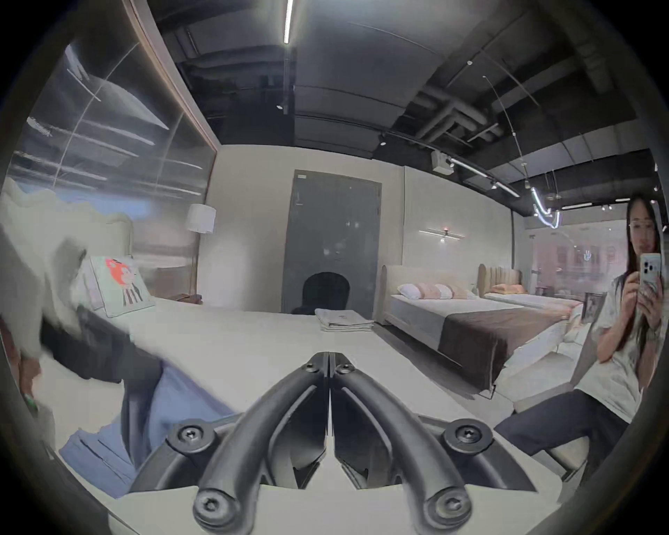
- How far back from the lens is point (328,188)? (in feet) Roughly is fine.
- 10 feet.
- What's the camera's distance to point (377,159)? (in feet) Roughly is fine.
- 10 feet.
- Distance, point (341,269) to point (471,207)? (in feet) Roughly is fine.
- 10 feet.
- In terms of distance from the camera, by what margin does point (404,135) exceed point (388,101)? (in feet) Roughly is fine.
- 2 feet.
